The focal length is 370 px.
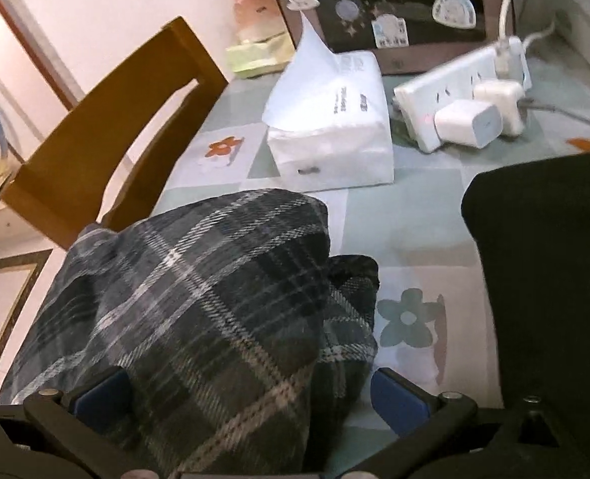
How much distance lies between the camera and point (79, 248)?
219 mm

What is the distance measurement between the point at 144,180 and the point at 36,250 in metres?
2.092

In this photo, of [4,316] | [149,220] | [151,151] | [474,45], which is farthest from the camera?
[4,316]

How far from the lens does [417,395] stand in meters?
0.101

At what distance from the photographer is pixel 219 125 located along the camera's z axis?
16.98 inches

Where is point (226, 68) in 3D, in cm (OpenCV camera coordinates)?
(-11.2, -30.2, 60.0)

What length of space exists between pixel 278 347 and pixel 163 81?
477 mm

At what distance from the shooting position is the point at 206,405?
12.0cm

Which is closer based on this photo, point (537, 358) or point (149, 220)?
point (537, 358)

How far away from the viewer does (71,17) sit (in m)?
0.563

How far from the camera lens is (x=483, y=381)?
171 millimetres

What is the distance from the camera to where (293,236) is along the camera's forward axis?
0.548 feet

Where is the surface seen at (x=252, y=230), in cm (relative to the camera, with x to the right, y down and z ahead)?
(-1.9, -0.4, 17.0)

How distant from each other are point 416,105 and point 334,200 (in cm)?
10.3

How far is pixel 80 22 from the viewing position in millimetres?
574

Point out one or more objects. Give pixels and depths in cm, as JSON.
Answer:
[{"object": "wooden chair", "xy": [110, 144], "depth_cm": 39.0}, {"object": "white tissue pack", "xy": [332, 125], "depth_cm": 26.3}, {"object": "folded black garment", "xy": [573, 286], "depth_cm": 9.8}, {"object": "folded dark plaid garment", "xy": [201, 306], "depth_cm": 14.5}, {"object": "tiled tabletop", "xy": [407, 225], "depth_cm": 25.3}]

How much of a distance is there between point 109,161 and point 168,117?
166mm

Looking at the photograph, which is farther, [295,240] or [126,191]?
[126,191]
